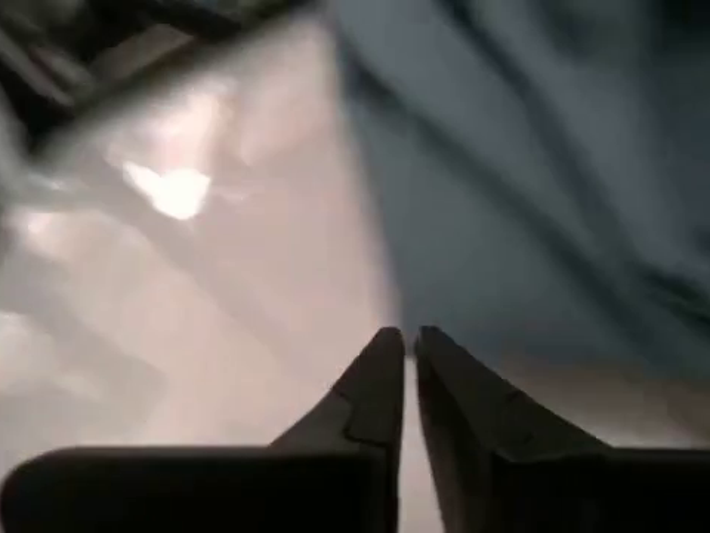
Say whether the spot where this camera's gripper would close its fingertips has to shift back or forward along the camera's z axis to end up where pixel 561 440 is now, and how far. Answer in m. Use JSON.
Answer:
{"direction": "back", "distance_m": 0.050}

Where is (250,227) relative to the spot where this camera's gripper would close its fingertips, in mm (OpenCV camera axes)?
(-74, -42, 176)

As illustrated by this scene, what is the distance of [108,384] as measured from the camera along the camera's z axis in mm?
250

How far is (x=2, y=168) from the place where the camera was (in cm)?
45.7

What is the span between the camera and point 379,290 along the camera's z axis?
8.29 inches

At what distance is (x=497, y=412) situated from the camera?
6.6 cm

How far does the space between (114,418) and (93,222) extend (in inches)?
8.34

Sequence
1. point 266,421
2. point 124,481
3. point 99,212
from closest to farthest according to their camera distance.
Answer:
point 124,481 < point 266,421 < point 99,212

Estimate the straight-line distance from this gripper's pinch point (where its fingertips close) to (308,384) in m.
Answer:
0.096

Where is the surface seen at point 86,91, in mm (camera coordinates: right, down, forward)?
(-291, -190, 519)

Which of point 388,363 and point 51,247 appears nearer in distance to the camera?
point 388,363

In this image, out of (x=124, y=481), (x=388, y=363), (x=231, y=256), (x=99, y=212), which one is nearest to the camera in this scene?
(x=124, y=481)

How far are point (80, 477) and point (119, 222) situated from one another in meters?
0.371

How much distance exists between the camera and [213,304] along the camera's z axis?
253 millimetres

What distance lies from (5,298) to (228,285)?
0.778ft

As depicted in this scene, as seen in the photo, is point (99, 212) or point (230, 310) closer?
point (230, 310)

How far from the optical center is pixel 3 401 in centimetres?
28.4

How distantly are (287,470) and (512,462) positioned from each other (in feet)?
0.100

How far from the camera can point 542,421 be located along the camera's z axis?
0.210 feet

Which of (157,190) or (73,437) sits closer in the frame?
(73,437)

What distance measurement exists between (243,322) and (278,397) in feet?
0.172

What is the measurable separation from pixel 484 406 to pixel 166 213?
31.7 centimetres

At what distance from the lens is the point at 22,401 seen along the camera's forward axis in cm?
27.5

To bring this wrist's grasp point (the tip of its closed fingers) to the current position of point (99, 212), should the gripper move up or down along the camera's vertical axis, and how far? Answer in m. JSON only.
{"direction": "up", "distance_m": 0.063}

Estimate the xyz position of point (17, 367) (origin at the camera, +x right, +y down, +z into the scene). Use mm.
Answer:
(-213, 64, 301)

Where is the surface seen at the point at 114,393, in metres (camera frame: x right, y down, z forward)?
(-0.123, 0.065, 0.244)

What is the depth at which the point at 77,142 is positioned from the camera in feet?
1.696
